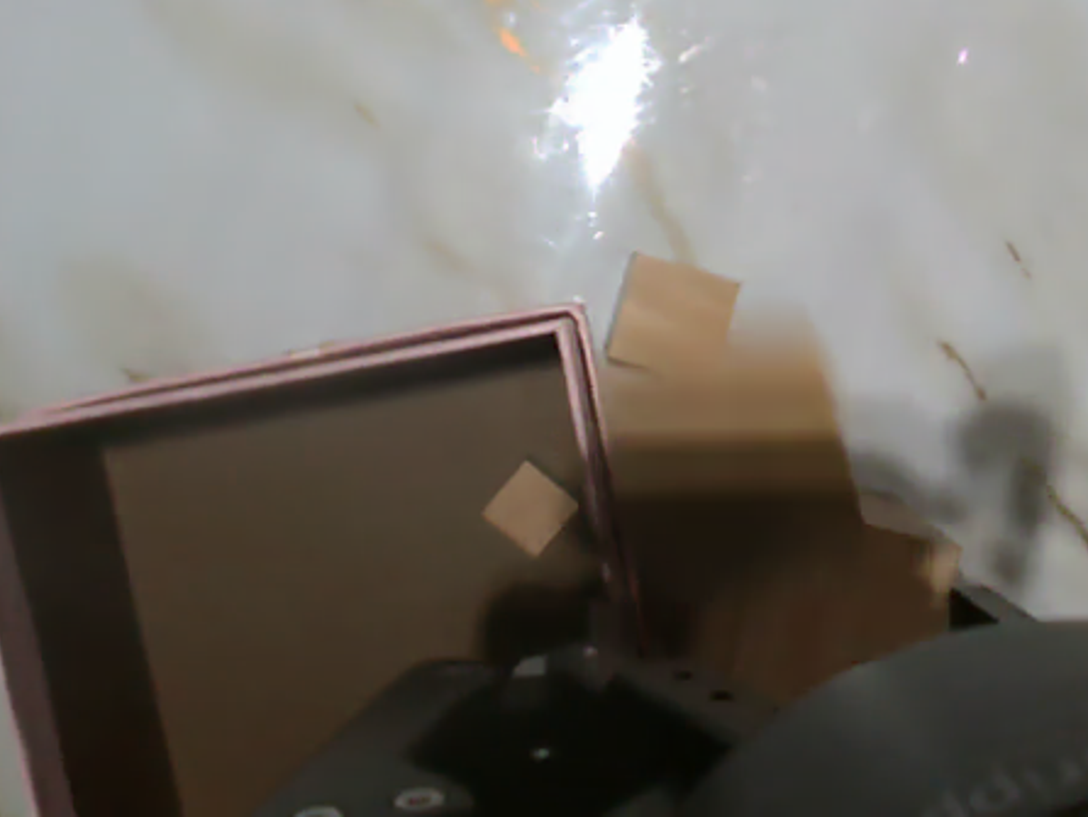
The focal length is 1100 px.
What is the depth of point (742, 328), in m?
0.326
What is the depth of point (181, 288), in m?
0.323
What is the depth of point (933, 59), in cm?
32.1
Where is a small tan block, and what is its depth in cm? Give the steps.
Location: (530, 510)
Opposite edges: (502, 486), (557, 531)
Apparent size = √((557 - 502)² + (531 - 486)²) = 71 px
Real size ≈ 2.0 cm
Distance from the camera = focal length · real size / apparent size = 1100 · 2.0 / 71 = 31.0 cm
